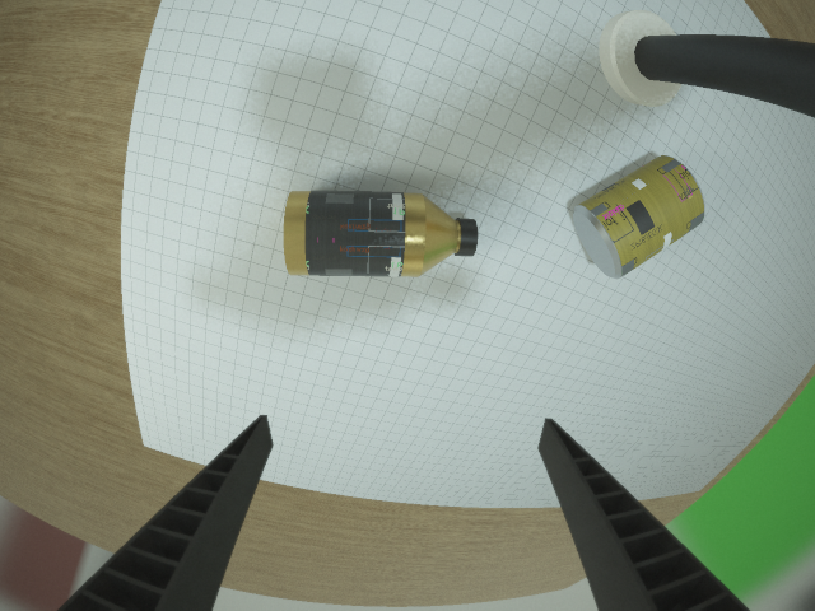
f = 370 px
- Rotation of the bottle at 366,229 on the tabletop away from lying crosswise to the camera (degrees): 4
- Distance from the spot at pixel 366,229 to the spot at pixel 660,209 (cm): 23
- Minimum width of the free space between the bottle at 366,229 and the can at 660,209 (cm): 9
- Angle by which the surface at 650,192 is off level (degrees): 55
